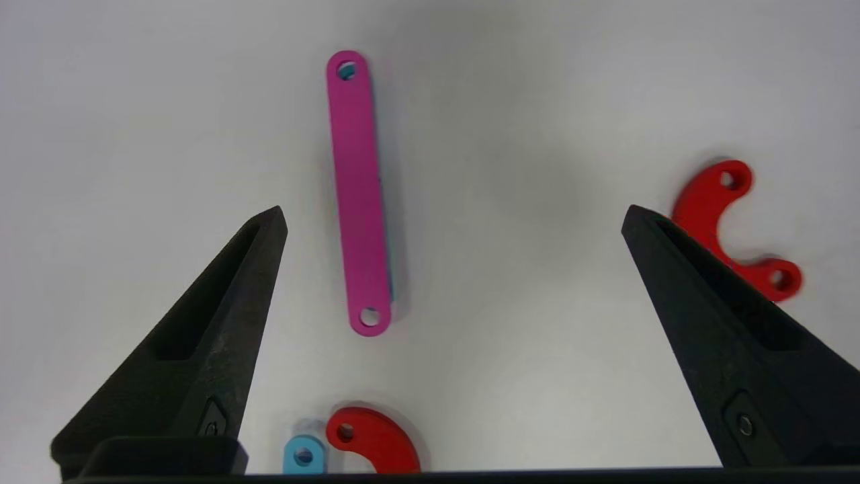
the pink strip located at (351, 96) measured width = 2.0 centimeters
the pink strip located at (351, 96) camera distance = 19.5 centimeters
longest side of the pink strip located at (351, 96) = 13.1 centimeters
